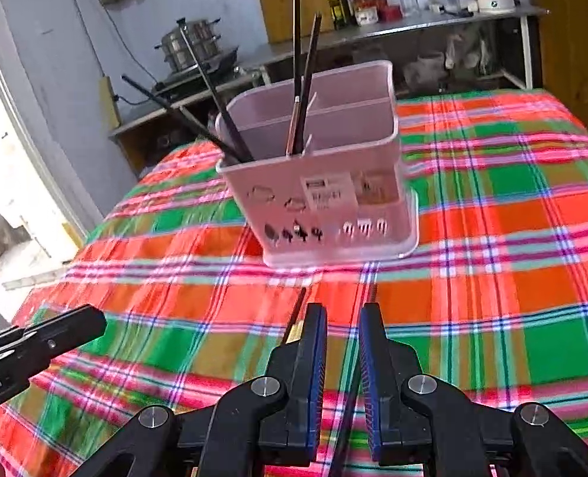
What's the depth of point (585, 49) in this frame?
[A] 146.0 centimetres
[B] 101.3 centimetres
[B] 101.3 centimetres
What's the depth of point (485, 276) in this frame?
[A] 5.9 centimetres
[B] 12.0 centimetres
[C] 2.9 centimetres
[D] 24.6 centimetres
[D] 24.6 centimetres
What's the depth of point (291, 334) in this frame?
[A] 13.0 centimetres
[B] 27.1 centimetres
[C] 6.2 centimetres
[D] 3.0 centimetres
[B] 27.1 centimetres
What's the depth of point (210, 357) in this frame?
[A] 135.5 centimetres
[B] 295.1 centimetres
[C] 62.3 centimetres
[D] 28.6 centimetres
[D] 28.6 centimetres
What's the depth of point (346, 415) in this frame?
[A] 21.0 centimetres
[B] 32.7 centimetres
[A] 21.0 centimetres
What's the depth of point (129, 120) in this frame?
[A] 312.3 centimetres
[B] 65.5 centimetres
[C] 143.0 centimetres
[C] 143.0 centimetres
